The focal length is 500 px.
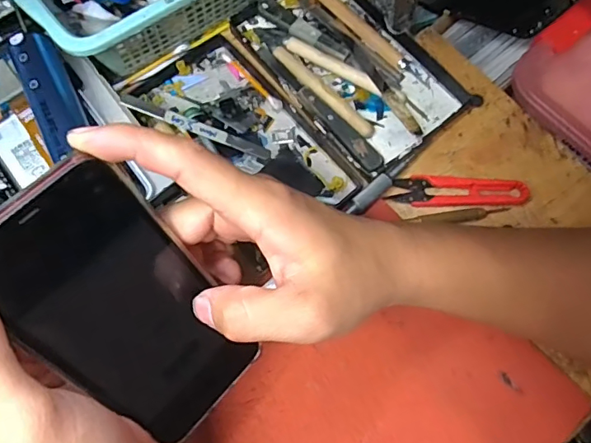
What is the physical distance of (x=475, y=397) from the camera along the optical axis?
31.6 cm

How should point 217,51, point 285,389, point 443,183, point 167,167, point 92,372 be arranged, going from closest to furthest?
point 167,167
point 92,372
point 285,389
point 443,183
point 217,51

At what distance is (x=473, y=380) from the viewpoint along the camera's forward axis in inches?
12.60

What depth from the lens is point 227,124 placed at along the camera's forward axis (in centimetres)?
37.8

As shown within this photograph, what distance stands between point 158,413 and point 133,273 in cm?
7.7

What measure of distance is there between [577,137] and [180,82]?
1.072 feet

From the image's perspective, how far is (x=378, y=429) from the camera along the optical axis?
31.5cm

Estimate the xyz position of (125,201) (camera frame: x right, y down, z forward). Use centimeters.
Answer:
(-7.4, -0.9, 22.1)

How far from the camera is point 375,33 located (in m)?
0.393

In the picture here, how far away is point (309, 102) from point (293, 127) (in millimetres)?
23

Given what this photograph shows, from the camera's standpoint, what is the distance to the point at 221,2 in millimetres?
380

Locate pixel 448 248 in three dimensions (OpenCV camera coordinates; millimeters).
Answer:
(82, 14, 262)

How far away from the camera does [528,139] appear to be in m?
0.372

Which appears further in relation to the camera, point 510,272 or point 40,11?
point 40,11

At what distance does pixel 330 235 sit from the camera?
0.235 metres

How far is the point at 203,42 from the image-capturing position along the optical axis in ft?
1.328

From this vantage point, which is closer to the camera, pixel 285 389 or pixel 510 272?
pixel 510 272

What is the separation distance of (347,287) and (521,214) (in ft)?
0.628

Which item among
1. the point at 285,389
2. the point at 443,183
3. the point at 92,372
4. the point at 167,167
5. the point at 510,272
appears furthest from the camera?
the point at 443,183

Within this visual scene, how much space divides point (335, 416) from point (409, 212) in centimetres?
14.8

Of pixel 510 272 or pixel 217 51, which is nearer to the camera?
pixel 510 272

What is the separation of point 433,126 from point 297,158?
0.107 meters

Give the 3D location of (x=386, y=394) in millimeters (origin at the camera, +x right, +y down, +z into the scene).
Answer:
(59, 111, 322)
